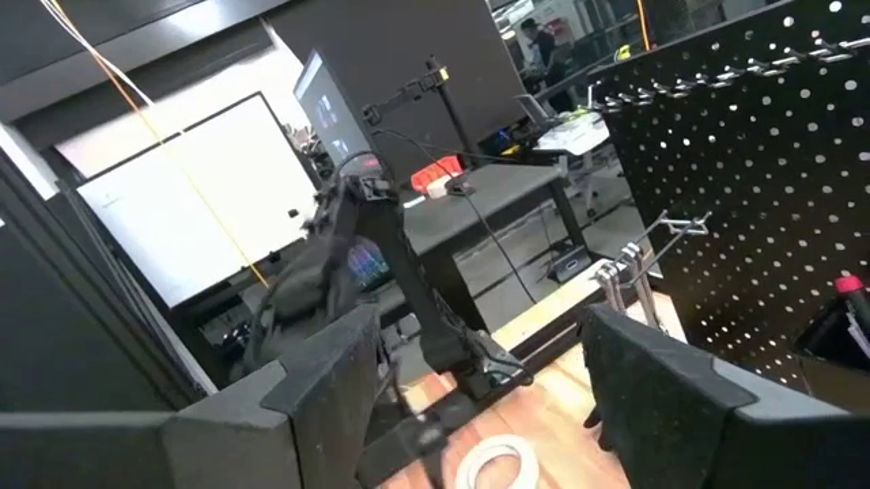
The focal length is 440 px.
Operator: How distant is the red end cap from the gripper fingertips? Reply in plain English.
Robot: The straight-line distance between the gripper tips and the red end cap is 366 mm.
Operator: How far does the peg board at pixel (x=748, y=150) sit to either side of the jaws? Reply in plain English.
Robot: The TCP must translate sideways to align with the peg board, by 229 mm to the right.
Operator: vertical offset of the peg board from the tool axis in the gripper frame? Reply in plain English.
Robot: In the tool frame, the up-or-down offset from the tool line to the peg board is 4 mm up.
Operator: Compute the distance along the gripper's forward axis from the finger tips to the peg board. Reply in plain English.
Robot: Measured along the approach axis, the fingertips are short of the peg board by 252 mm.
